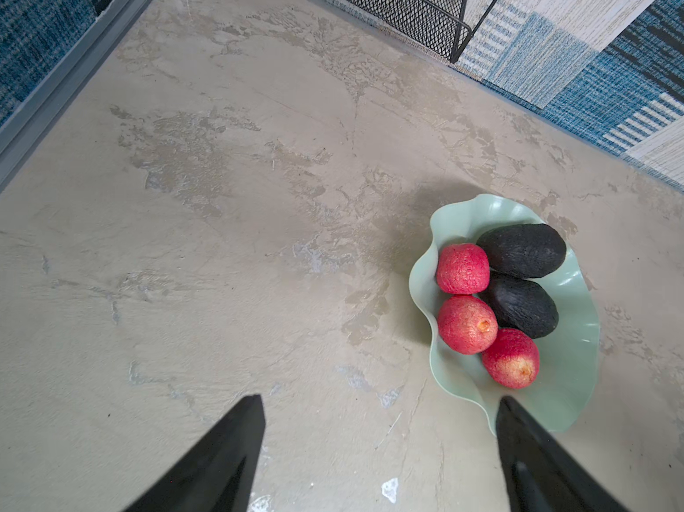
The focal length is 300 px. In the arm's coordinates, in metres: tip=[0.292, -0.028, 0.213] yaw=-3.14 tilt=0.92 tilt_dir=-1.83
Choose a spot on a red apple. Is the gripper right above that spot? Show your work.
Red apple: at (466, 316)
Where the gripper would land: (302, 395)
Gap right in the picture ≈ 0.145 m
Gap up in the picture ≈ 0.065 m
Picture right, in the arm's axes = (cos(yaw), sin(yaw)) = (cos(-3.14), sin(-3.14)) = (-1.000, -0.002)
Picture up, in the arm's axes = (-sin(yaw), cos(yaw)) = (0.002, -1.000)
Move = gap right * picture right + gap up * picture up = 0.145 * (-1.000, -0.002) + 0.065 * (0.002, -1.000) = (-0.145, -0.065) m
Goal = tip + move = (0.292, -0.028) + (-0.145, -0.065) = (0.147, -0.093) m
Distance to move = sqrt((-0.145)^2 + (-0.065)^2) = 0.159 m
Lined up (within 0.02 m)? 0.159 >= 0.02, so no
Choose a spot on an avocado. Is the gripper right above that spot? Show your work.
Avocado: at (524, 249)
Where the gripper would land: (302, 395)
Gap right in the picture ≈ 0.212 m
Gap up in the picture ≈ 0.132 m
Picture right, in the arm's axes = (cos(yaw), sin(yaw)) = (cos(-3.14), sin(-3.14)) = (-1.000, -0.002)
Picture up, in the arm's axes = (-sin(yaw), cos(yaw)) = (0.002, -1.000)
Move = gap right * picture right + gap up * picture up = 0.212 * (-1.000, -0.002) + 0.132 * (0.002, -1.000) = (-0.212, -0.132) m
Goal = tip + move = (0.292, -0.028) + (-0.212, -0.132) = (0.080, -0.160) m
Distance to move = sqrt((-0.212)^2 + (-0.132)^2) = 0.250 m
Lined up (within 0.02 m)? 0.250 >= 0.02, so no
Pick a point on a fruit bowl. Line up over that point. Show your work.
Fruit bowl: at (557, 395)
Where the gripper would land: (302, 395)
Gap right in the picture ≈ 0.257 m
Gap up in the picture ≈ -0.003 m
Picture right, in the arm's axes = (cos(yaw), sin(yaw)) = (cos(-3.14), sin(-3.14)) = (-1.000, -0.002)
Picture up, in the arm's axes = (-sin(yaw), cos(yaw)) = (0.002, -1.000)
Move = gap right * picture right + gap up * picture up = 0.257 * (-1.000, -0.002) + (-0.003) * (0.002, -1.000) = (-0.257, 0.002) m
Goal = tip + move = (0.292, -0.028) + (-0.257, 0.002) = (0.035, -0.026) m
Distance to move = sqrt((-0.257)^2 + 0.002^2) = 0.257 m
Lined up before moving (within 0.02 m)? 0.257 >= 0.02, so no
